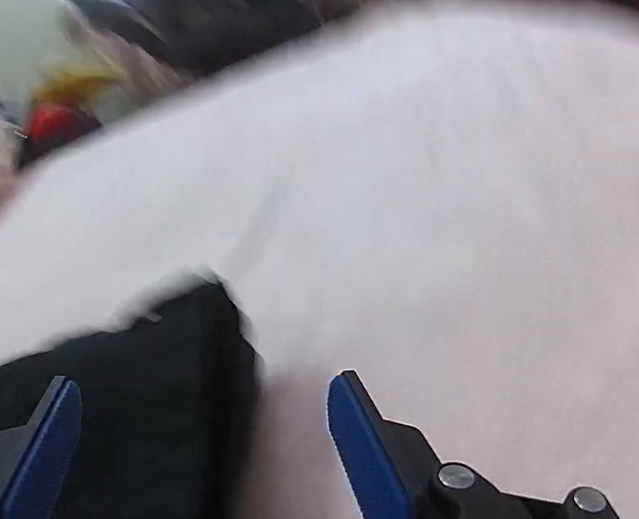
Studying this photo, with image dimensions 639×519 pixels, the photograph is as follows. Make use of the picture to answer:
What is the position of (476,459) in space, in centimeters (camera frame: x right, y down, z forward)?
(7.1, 8.3, 19.0)

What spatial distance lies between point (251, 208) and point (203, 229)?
0.05m

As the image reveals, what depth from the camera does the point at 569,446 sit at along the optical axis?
7.00 inches

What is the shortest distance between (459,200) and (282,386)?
0.19 meters

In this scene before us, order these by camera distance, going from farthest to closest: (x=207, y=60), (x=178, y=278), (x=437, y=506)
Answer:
(x=207, y=60), (x=178, y=278), (x=437, y=506)

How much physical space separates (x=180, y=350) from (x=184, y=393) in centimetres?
2.3

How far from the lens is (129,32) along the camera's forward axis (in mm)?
1341

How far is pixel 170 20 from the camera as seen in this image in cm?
129.7

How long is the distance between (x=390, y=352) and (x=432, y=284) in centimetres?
5.7

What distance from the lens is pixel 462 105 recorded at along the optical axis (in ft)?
1.62

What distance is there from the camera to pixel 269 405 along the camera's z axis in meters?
0.25

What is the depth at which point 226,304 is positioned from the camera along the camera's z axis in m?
0.21

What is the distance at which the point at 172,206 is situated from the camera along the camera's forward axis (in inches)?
20.85

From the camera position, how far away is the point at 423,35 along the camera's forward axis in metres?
0.77

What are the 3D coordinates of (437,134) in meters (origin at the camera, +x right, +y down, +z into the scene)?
(0.119, -0.120, 0.460)

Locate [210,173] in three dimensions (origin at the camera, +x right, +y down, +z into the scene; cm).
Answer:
(-13.0, -10.4, 57.5)

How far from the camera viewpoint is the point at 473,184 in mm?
366

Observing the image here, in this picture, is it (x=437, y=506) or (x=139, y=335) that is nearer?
(x=437, y=506)

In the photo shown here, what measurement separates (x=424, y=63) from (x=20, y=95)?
2.09 m

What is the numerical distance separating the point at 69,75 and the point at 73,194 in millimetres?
1169

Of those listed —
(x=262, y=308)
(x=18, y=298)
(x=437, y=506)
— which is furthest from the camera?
(x=18, y=298)

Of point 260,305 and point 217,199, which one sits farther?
point 217,199

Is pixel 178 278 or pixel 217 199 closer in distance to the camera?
pixel 178 278
